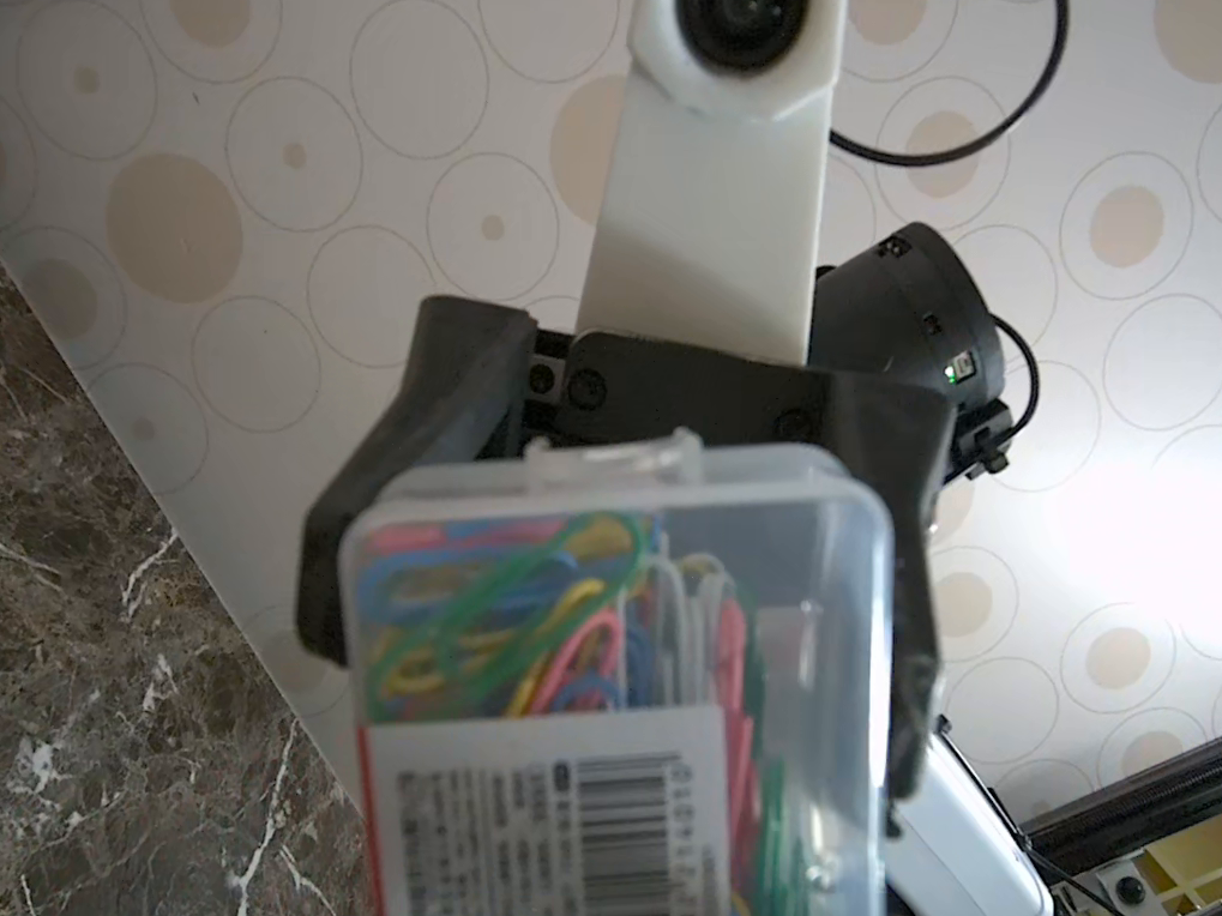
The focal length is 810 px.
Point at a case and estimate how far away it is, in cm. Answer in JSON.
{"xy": [625, 612], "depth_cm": 7.0}
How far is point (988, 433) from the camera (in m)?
0.260
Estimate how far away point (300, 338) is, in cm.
65.9
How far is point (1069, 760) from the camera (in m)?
0.755
